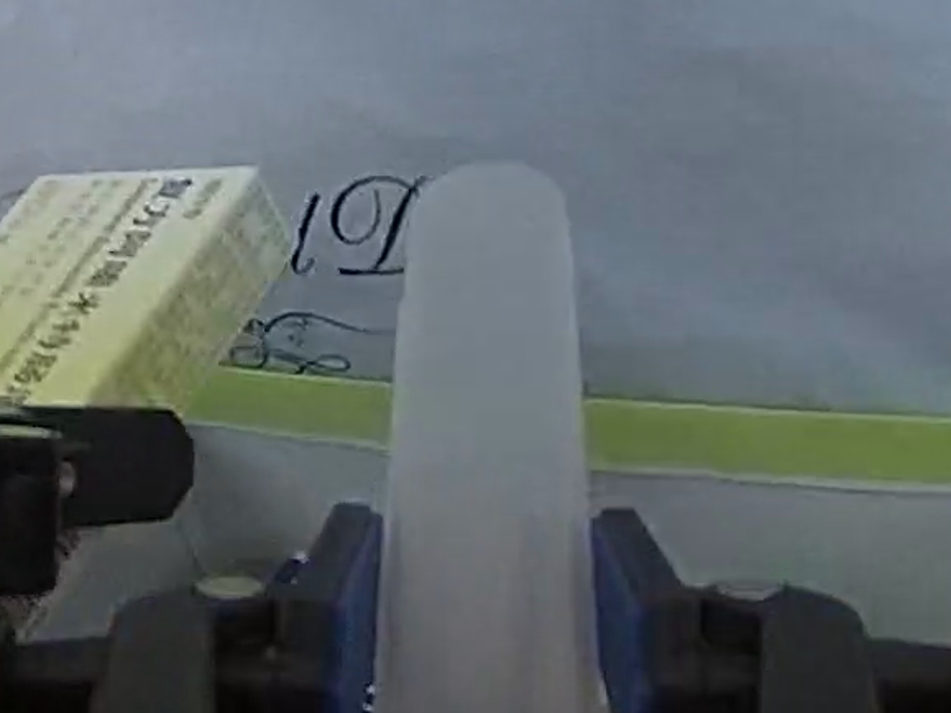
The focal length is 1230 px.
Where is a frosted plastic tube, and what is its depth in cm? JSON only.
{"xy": [488, 694], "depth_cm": 12.0}
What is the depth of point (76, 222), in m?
0.233
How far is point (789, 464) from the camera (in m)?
0.271
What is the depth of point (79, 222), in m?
0.232
